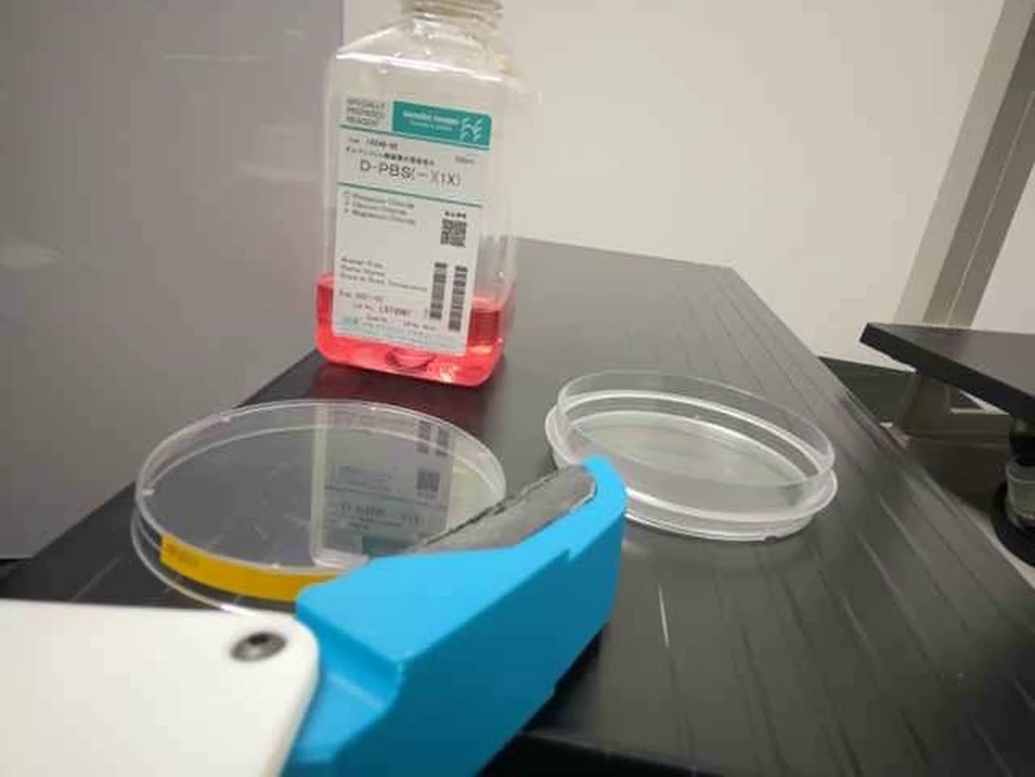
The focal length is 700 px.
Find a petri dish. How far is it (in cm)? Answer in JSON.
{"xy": [717, 462], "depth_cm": 24.9}
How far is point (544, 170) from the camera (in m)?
1.124
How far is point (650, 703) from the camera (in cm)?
14.2
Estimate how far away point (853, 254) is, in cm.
108.1
